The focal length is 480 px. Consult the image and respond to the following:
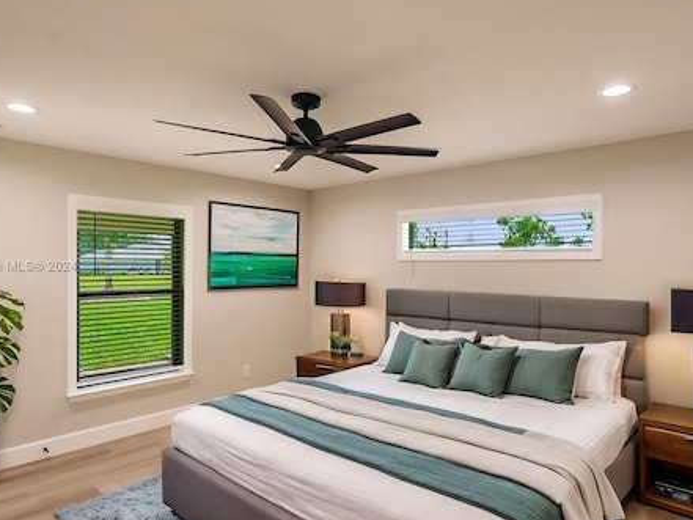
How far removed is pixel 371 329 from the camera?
17.4ft

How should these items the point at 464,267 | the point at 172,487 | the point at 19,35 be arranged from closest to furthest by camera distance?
the point at 19,35
the point at 172,487
the point at 464,267

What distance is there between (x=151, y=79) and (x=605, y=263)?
3.38 m

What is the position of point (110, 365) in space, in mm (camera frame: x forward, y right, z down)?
(4513, -2137, 965)

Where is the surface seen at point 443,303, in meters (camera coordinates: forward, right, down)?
(4.51, 0.94, 0.42)

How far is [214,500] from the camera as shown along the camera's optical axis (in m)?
2.61

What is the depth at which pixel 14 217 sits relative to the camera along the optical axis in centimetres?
390

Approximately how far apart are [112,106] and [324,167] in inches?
77.9

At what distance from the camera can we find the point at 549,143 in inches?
146

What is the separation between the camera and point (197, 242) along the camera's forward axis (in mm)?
4955

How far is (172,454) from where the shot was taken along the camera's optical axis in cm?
299

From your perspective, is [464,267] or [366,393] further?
[464,267]

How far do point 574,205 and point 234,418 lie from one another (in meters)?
3.05

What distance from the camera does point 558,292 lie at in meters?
3.89

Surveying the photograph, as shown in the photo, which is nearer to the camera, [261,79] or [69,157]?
[261,79]

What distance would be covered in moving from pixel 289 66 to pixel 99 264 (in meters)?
2.95

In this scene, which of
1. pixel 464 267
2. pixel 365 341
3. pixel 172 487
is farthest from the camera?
pixel 365 341

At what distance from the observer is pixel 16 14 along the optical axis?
6.54ft

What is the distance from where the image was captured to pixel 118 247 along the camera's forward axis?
451 cm

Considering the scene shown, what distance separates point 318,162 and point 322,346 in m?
2.45

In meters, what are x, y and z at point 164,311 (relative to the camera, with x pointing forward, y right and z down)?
(4.83, -1.78, 0.51)

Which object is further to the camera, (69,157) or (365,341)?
(365,341)

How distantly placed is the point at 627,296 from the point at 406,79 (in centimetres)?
244
